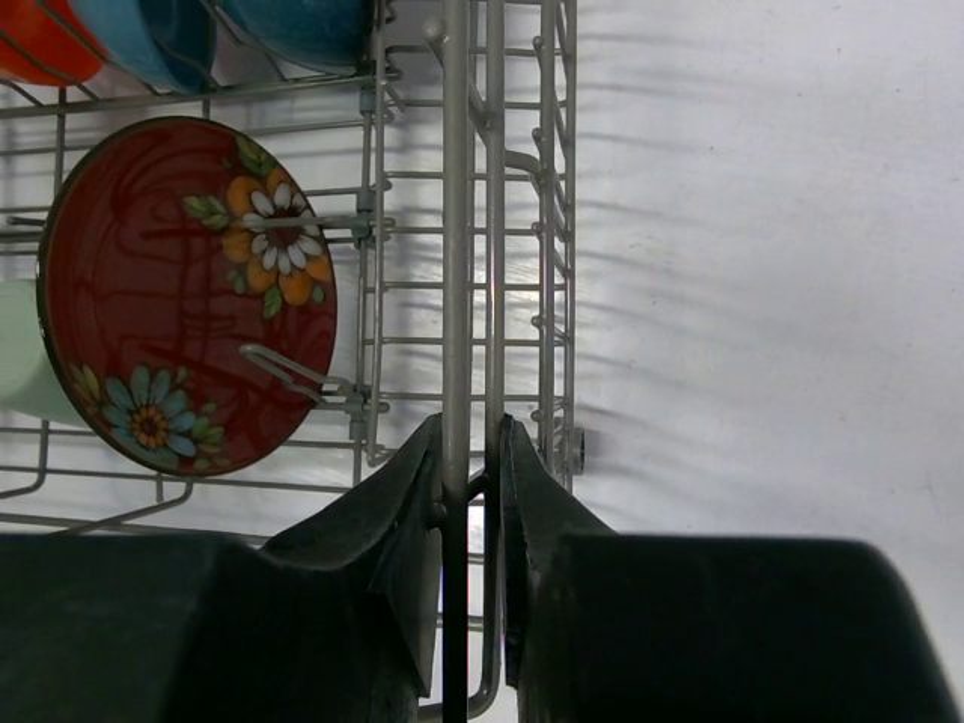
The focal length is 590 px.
The red bowl at (65, 64) remains still. In the picture, must the plate at (166, 271) travel down or up to get to it?
Up
Picture-wise, is the red bowl at (65, 64) up or down from the rack at (389, 237)?
Up
Direction check: does moving the plate at (166, 271) to the rack at (389, 237) mean going left or right in the image?
Right
In the wrist camera image, does the rack at (389, 237) need to be moved right or left to be at the red bowl at (65, 64)?
Left
If the robot picked up the plate at (166, 271) and set it down at the rack at (389, 237), would the object move farther from the camera or closer to the camera?
Farther
Is the plate at (166, 271) narrow enough to fit between gripper fingers opened all the way to 85 mm? Reply YES or NO.
NO
